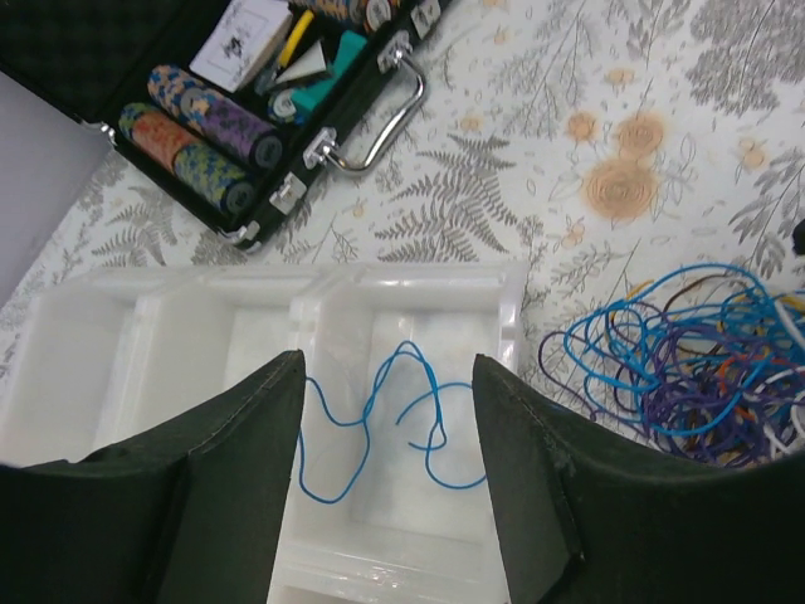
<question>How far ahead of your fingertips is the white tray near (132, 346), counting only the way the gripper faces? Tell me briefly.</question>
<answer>Roughly 4.0 inches.</answer>
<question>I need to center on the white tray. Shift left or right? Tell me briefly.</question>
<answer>Left, I think.</answer>
